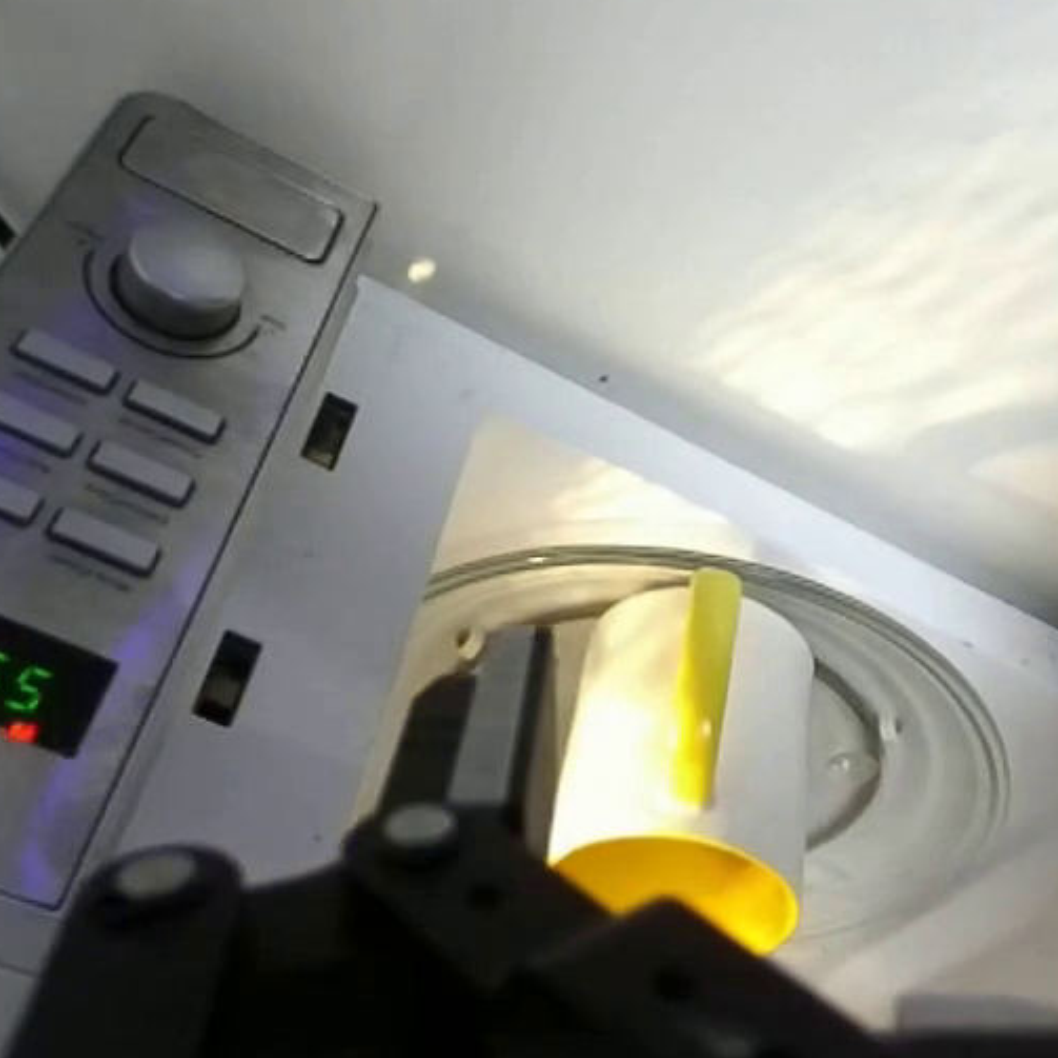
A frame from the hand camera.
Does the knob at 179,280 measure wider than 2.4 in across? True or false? false
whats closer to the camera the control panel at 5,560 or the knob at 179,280 the control panel
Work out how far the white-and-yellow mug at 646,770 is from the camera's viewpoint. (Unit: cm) 43.5 cm
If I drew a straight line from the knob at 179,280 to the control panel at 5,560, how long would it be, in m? 0.091 m
